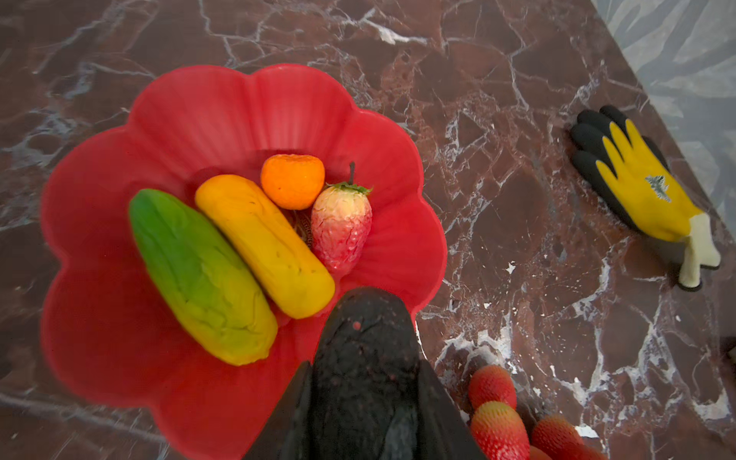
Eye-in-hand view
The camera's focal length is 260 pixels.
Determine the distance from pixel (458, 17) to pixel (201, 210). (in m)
That's roughly 0.402 meters.
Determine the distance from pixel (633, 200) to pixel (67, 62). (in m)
That's roughly 0.602 meters.
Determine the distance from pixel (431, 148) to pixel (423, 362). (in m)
That's roughly 0.247 meters.
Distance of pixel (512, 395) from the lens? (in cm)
Roughly 20.8 centimeters from the viewpoint.
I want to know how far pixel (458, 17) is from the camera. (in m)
Its depth is about 0.360 meters.
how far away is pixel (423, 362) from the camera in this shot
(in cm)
About 8.6 centimeters from the camera.
